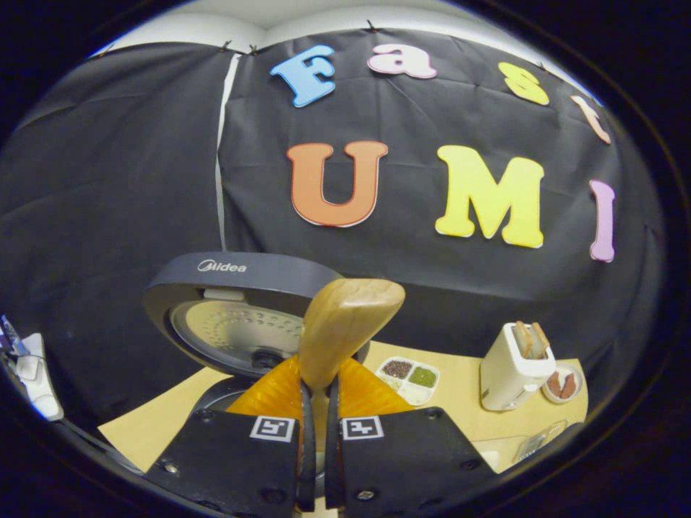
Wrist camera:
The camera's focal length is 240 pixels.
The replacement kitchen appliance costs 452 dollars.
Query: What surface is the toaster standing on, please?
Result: A light wooden table
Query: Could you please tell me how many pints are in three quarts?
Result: There are six pints in three quarts.
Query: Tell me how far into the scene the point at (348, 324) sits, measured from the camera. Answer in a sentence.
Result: From the viewpoint of this photo, the point at (348, 324) is 3.2 in away.
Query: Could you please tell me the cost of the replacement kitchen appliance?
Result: 452 dollars
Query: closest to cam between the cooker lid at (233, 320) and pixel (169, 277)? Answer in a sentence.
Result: In the depth comparison of the cooker lid at (233, 320) and pixel (169, 277), the closer one is pixel (169, 277).
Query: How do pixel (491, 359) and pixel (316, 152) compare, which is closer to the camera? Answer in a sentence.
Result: Between pixel (316, 152) and pixel (491, 359), the nearer to the camera turns out to be pixel (491, 359).
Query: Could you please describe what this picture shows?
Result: A gripper holds a wooden handle in front of an open Midea cooker on a table, with a toaster and some food nearby and colourful letters on a black curtain behind.
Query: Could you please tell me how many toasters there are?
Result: One toaster
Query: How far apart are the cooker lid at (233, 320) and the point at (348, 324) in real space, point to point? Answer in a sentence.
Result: The vector from the cooker lid at (233, 320) to the point at (348, 324) has a length of 6.3 in.
